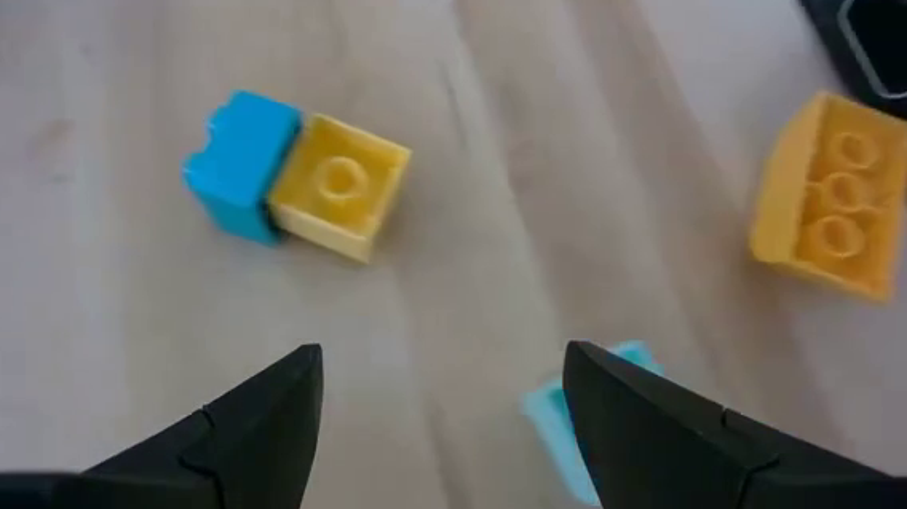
* **end effector tip to the light blue block at pixel column 230, row 171 distance (m):** 0.076
* **end effector tip to the yellow block at pixel column 831, row 198 distance (m):** 0.137
